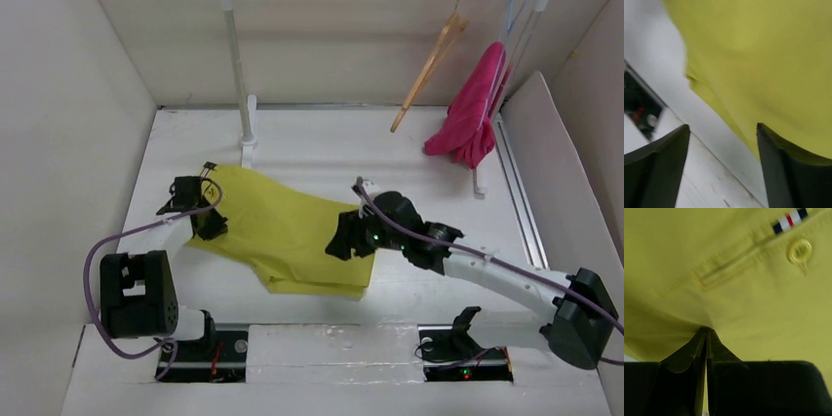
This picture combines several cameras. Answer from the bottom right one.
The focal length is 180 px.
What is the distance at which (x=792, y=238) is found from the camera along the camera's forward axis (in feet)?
0.413

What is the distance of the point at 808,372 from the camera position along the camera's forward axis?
3.4 centimetres

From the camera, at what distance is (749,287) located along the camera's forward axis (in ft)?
0.443

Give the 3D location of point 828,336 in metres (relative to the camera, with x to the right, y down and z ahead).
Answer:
(0.101, 0.024, 0.184)

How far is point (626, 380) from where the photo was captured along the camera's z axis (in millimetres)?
30

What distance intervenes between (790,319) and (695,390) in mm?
111

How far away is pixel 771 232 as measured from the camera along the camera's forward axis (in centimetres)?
12.1

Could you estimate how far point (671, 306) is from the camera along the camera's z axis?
0.127 meters

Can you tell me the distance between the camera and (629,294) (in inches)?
4.54

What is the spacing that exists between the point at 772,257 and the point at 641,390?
121 millimetres

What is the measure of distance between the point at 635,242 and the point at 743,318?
3.74 inches

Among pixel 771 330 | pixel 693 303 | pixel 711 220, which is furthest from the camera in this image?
pixel 771 330

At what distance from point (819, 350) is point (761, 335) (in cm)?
7.6

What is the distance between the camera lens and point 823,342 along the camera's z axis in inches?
7.38

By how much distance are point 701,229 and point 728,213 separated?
0.019 meters

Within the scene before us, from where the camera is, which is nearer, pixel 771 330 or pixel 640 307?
pixel 640 307

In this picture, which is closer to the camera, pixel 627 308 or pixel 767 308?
pixel 627 308

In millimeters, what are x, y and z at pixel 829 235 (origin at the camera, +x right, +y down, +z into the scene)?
(72, -54, 131)

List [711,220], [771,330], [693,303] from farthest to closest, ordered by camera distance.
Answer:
1. [771,330]
2. [693,303]
3. [711,220]

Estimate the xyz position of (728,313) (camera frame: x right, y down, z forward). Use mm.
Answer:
(0, 1, 141)

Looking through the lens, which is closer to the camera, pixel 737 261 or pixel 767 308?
pixel 737 261

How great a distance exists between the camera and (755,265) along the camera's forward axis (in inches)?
5.08

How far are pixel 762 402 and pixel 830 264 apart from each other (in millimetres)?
144
